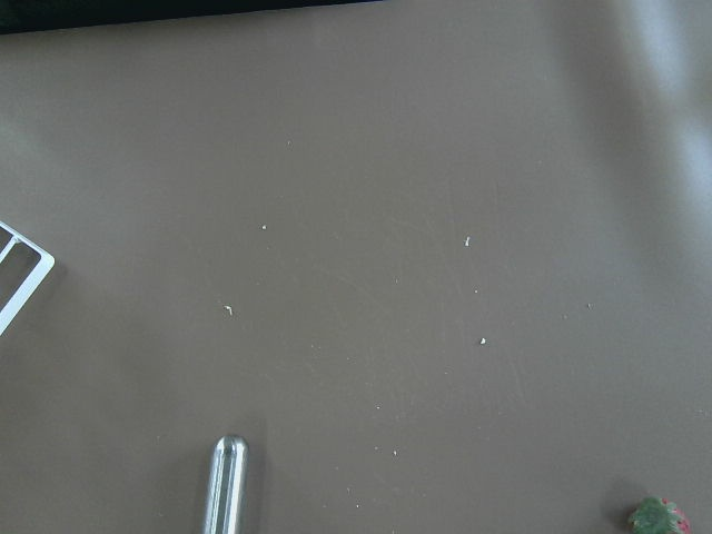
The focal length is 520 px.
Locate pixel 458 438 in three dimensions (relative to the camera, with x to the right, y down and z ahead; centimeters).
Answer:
(6.9, 11.3, 34.7)

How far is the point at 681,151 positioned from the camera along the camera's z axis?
0.390 m

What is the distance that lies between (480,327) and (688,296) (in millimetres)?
152

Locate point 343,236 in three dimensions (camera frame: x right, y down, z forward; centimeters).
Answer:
(-1.0, -2.4, 37.3)

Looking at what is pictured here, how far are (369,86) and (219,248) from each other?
0.550ft

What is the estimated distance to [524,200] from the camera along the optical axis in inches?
14.97

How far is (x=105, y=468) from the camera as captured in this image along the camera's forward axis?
13.35 inches

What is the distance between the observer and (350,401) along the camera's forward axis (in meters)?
0.350

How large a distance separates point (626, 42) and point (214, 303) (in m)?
0.375

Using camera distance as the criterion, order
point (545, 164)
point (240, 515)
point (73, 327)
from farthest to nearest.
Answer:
1. point (545, 164)
2. point (73, 327)
3. point (240, 515)

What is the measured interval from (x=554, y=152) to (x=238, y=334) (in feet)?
0.876

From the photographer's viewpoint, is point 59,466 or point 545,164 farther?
point 545,164

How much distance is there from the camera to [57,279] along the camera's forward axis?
14.28 inches

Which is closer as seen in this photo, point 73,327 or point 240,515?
point 240,515

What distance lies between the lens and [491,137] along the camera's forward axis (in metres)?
0.390

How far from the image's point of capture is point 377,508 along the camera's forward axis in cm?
33.7

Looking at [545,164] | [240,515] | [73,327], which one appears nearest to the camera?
[240,515]

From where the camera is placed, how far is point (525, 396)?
0.353 m

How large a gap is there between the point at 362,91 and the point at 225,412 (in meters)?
0.254

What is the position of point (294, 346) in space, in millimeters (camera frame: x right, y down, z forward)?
(-43, 53, 357)

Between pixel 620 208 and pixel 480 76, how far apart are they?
0.475ft

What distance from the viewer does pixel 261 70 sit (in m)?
0.397

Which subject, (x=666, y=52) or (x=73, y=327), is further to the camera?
(x=666, y=52)
